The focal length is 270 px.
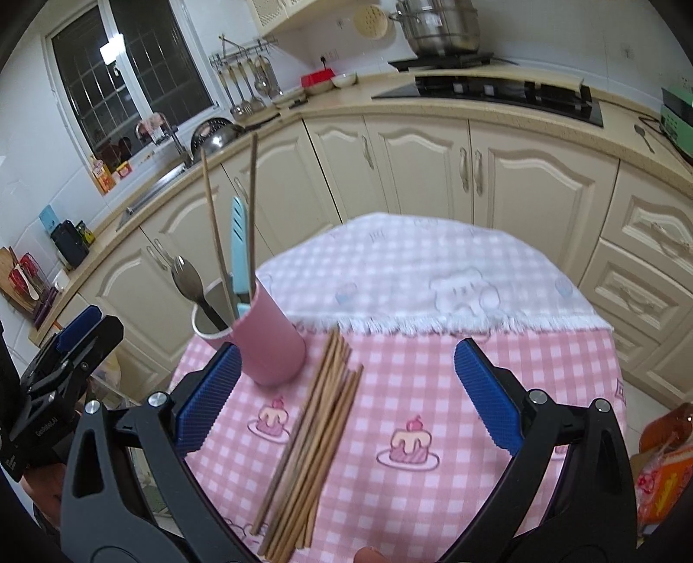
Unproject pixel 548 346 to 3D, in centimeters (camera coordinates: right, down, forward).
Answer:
(20.2, 8.1, 20.6)

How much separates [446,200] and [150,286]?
47.72 inches

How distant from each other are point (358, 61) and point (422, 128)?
0.99 m

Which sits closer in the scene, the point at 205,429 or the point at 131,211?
the point at 205,429

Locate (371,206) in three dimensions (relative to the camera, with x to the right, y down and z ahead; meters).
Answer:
(0.101, -0.276, 1.201)

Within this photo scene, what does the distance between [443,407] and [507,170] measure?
0.62 m

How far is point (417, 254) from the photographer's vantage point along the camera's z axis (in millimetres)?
346

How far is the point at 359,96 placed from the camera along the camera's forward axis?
3.077 ft

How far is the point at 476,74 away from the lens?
0.54m

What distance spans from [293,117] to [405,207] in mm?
651

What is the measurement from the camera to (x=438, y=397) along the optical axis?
0.712 ft

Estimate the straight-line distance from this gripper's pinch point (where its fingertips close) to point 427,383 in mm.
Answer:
145

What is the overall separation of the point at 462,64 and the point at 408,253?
0.67 meters

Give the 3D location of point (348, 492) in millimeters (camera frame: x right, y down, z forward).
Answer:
(-1, 198, 172)

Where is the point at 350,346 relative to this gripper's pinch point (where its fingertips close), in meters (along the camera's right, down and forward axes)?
(0.000, 0.051, 0.155)

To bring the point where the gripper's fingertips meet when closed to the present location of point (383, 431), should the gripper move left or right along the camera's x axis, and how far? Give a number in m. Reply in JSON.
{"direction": "right", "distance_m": 0.030}

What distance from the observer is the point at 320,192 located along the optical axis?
53.24 inches

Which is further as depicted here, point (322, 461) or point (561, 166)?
point (561, 166)

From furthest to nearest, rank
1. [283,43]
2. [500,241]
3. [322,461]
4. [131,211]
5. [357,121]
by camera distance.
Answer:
1. [283,43]
2. [131,211]
3. [357,121]
4. [500,241]
5. [322,461]

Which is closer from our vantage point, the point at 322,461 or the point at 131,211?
the point at 322,461

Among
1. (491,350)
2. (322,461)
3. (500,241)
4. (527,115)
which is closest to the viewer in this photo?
(322,461)

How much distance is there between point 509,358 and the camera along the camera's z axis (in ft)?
0.71

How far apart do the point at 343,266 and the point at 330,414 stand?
0.20m

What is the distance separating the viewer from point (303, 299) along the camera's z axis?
34.9 cm

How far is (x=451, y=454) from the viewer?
0.572ft

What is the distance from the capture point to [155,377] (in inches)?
41.46

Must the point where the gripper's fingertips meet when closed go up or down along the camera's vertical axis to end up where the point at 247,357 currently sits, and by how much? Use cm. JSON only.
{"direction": "down", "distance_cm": 4.8}
